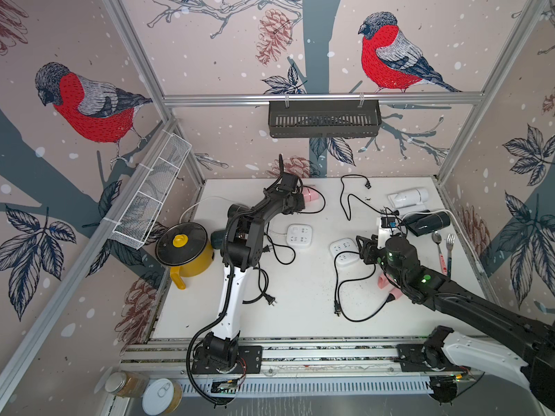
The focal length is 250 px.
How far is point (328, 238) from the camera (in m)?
0.999
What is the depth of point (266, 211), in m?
0.706
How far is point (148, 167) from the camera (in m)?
0.800
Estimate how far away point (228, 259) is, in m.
0.638
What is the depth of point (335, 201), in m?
1.136
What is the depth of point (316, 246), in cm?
99.5
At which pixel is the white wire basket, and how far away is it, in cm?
(133, 228), 73.2 cm
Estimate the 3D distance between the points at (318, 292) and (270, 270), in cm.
19.6
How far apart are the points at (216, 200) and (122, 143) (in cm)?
44.8
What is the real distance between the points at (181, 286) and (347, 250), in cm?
59.3
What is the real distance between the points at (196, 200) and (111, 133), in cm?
51.8
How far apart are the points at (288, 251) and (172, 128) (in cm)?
63.3
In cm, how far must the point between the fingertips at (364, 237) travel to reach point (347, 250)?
15.1
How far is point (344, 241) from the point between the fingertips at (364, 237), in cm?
16.9
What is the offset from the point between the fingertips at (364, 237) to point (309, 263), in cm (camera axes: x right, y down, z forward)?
-17.7, 11.7, 12.5
